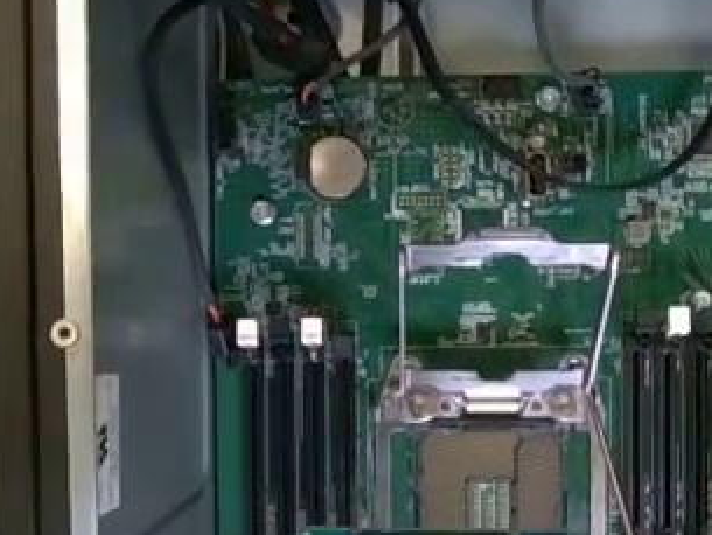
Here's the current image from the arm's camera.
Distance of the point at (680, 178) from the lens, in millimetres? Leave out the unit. 306
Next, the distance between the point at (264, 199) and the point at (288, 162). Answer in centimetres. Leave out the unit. 1.5
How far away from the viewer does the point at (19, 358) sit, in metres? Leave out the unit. 0.156
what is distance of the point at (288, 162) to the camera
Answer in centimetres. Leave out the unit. 31.3
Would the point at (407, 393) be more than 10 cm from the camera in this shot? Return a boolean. true
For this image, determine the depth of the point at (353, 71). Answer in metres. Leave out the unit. 0.329
